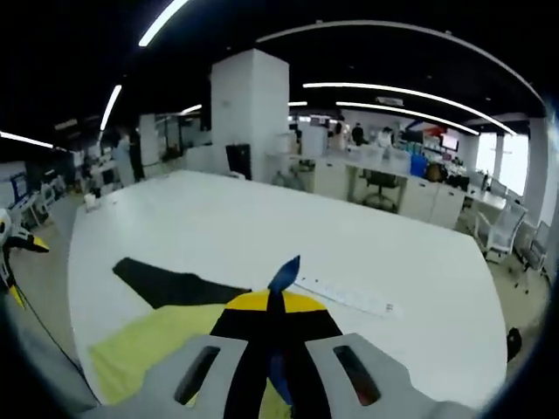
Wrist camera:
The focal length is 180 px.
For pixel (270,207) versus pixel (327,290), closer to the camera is pixel (327,290).
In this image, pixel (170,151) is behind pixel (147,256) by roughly 535.9 centimeters.
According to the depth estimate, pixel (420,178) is 159.1 centimeters from the camera.
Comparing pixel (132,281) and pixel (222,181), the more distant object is pixel (222,181).
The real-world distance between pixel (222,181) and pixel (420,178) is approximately 203.0 centimeters.
